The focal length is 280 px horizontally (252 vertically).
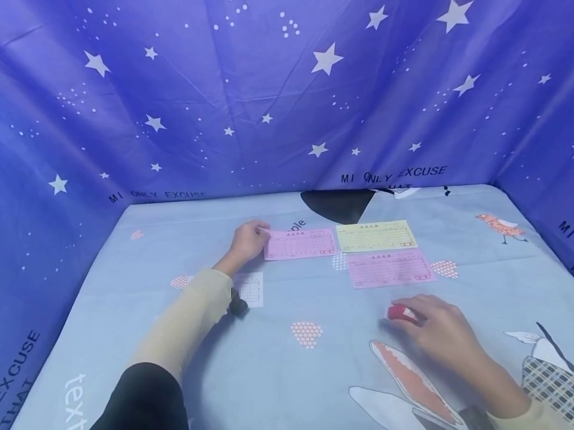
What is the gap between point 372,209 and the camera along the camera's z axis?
70.1 cm

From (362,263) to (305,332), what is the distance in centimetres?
20.2

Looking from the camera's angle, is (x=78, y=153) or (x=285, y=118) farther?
(x=78, y=153)

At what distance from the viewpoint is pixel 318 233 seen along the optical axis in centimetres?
66.4

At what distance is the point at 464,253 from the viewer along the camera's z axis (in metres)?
0.602

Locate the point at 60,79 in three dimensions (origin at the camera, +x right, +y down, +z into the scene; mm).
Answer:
(-397, -264, 470)

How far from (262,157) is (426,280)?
443mm

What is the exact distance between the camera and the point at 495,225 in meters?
0.635

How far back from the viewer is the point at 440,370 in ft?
1.507

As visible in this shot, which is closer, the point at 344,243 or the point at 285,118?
the point at 285,118

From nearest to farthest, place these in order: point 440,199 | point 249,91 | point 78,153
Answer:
1. point 249,91
2. point 78,153
3. point 440,199

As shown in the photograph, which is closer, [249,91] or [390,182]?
[249,91]

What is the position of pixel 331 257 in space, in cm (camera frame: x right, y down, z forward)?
(9.8, 10.4, 62.0)

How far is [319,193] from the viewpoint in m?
0.741

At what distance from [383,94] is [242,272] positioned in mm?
501

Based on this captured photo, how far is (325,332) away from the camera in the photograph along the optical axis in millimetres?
514

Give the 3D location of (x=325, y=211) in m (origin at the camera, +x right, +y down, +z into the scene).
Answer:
(0.098, -0.010, 0.710)

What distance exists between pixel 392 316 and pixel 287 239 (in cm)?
28.6

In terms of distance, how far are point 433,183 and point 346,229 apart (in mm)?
282

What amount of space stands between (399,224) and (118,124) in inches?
26.34

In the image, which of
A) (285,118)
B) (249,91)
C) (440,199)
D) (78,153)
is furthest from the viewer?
(440,199)

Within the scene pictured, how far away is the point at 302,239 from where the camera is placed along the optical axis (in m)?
0.654

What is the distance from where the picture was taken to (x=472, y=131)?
61.3 centimetres
